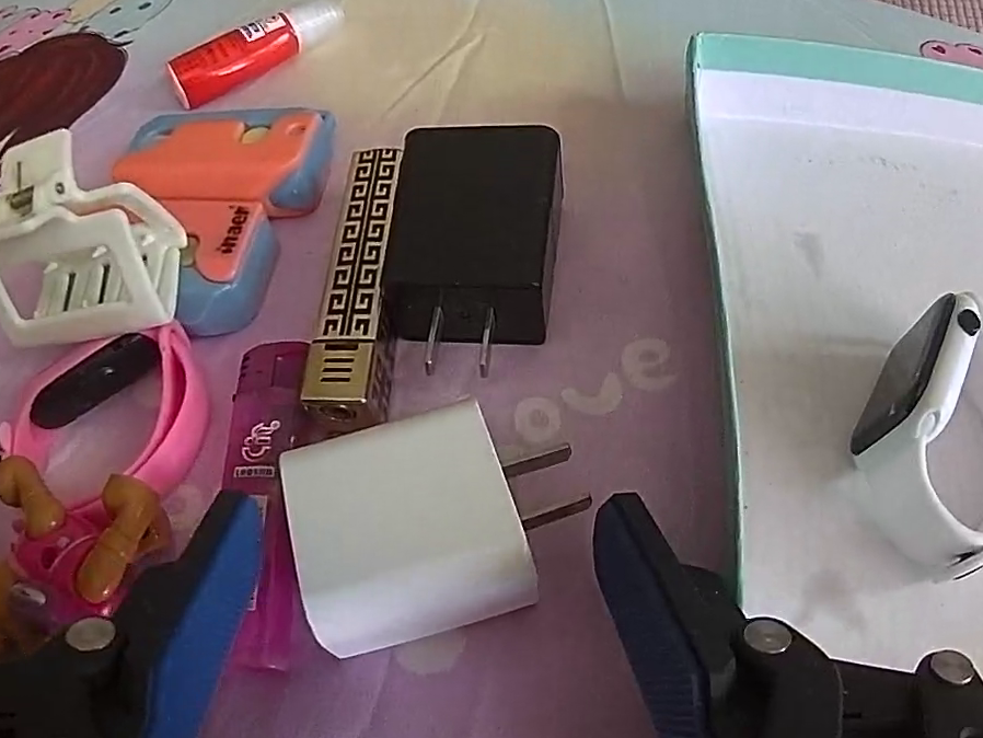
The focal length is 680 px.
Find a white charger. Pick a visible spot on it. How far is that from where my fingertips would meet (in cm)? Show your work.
Where the fingertips would meet: at (428, 512), depth ≈ 12.9 cm
White charger: at (407, 534), depth ≈ 11.5 cm
Ahead = object depth − fingertip depth = 11.5 − 12.9 = -1.4 cm
Right of the fingertips ≈ -0.4 cm
Down from the fingertips ≈ 0.0 cm
Total distance = √(ahead² + right² + down²) = √((-1.4)² + (-0.4)² + 0.0²) = 1.5 cm
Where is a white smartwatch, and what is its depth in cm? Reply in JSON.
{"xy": [960, 356], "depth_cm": 10.1}
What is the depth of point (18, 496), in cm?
13.2
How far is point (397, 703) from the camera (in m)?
0.118
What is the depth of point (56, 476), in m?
0.159
